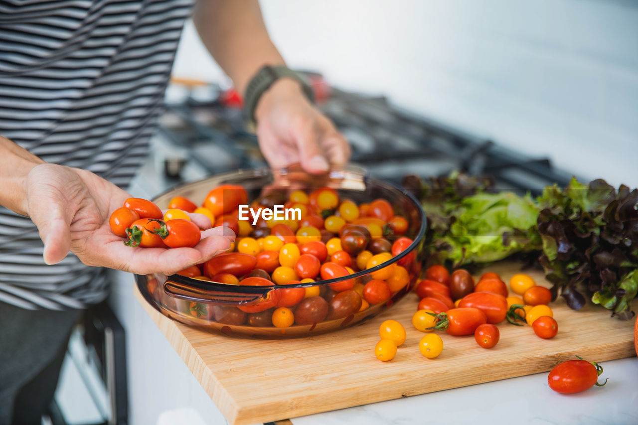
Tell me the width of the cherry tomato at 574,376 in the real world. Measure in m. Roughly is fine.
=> Close to 0.03 m.
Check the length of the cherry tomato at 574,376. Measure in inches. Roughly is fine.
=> Roughly 2 in at its longest.
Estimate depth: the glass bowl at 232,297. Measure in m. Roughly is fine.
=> I'd estimate 0.71 m.
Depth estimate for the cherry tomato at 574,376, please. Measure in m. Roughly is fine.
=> Roughly 0.70 m from the viewpoint.
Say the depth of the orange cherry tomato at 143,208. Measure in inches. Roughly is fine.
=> Depth: 29 in.
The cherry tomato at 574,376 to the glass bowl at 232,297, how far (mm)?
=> Close to 295 mm.
